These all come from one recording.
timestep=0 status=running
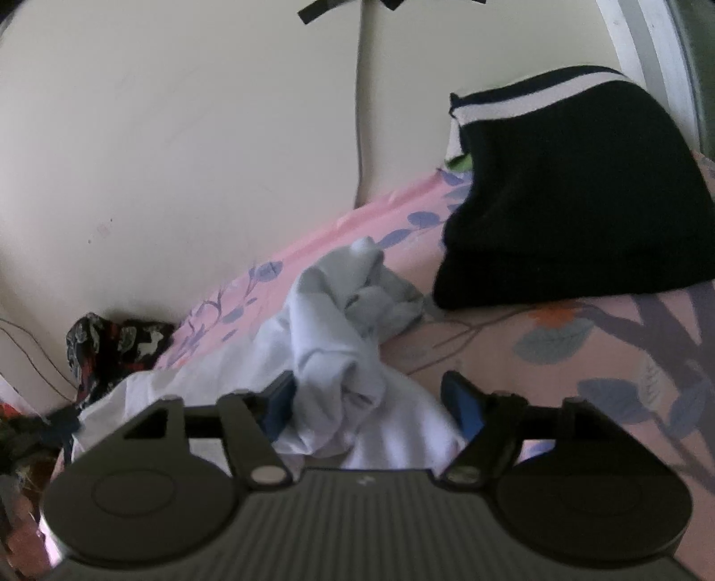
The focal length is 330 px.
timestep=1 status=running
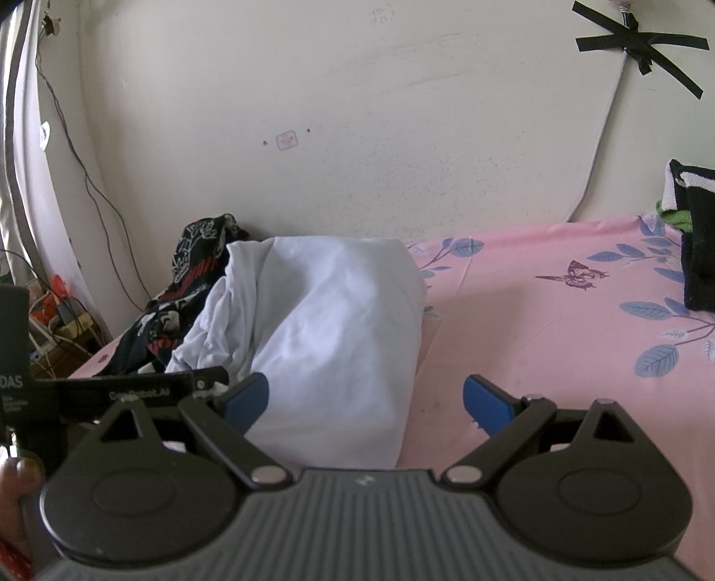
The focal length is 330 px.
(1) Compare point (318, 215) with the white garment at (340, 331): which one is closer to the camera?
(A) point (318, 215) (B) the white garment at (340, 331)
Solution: (B)
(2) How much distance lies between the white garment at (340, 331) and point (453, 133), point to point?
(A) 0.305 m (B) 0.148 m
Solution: (A)
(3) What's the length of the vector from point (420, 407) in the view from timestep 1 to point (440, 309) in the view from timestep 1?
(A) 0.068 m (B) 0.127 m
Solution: (B)
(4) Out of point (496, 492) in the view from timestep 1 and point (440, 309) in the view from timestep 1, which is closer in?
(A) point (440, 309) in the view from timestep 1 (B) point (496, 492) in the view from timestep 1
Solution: (B)
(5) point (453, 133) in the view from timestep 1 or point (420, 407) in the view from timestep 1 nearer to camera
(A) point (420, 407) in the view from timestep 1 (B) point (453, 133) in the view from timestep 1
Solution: (A)
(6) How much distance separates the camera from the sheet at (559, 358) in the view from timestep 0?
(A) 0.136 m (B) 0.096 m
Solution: (A)
